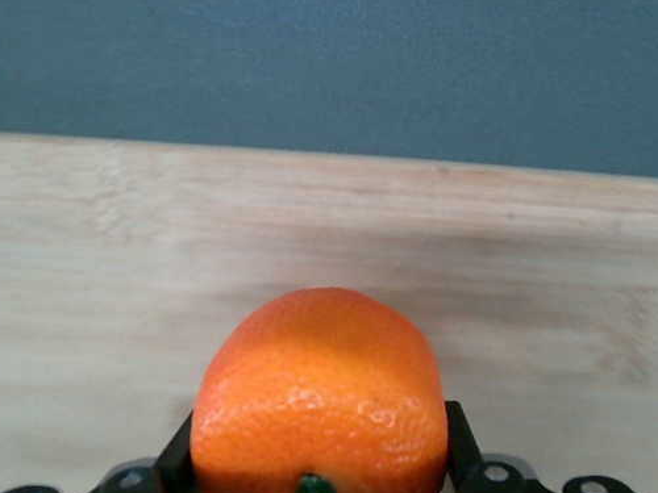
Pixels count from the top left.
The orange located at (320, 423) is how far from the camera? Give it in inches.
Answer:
roughly 4.3 inches
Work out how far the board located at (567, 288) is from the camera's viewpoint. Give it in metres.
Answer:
roughly 0.169 metres
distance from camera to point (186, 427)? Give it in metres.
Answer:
roughly 0.140 metres
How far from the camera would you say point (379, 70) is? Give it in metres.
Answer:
roughly 0.172 metres
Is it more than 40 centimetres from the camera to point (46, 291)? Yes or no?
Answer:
no
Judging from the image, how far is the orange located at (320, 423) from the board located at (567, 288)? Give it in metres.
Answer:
roughly 0.106 metres
